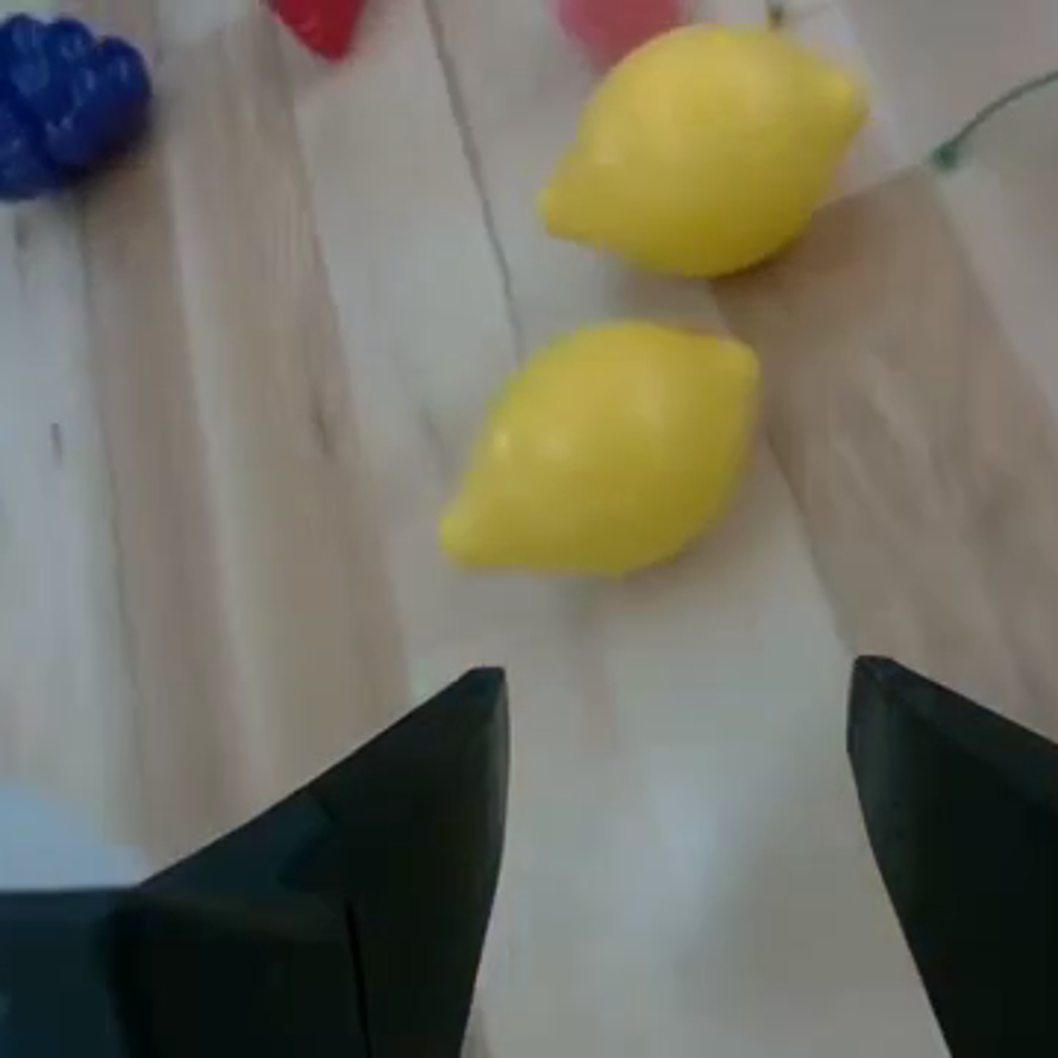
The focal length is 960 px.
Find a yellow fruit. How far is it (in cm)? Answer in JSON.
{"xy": [598, 486], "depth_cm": 15.4}
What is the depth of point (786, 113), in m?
0.162
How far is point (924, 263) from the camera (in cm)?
18.2
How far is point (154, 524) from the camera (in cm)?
24.3
